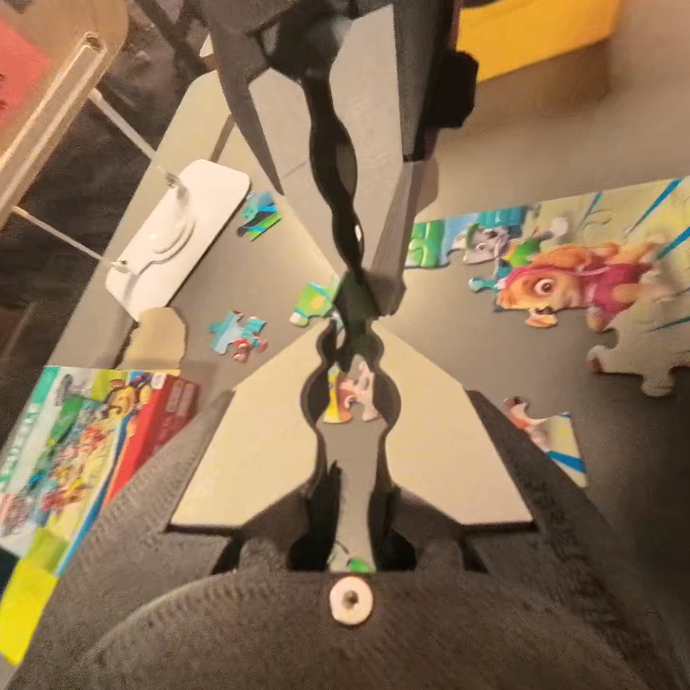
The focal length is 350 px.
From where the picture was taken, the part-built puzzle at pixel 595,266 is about 23 cm away.
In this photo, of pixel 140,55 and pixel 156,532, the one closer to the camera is pixel 156,532.
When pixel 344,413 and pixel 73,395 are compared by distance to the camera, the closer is pixel 344,413.
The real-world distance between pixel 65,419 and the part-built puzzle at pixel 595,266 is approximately 49 cm.
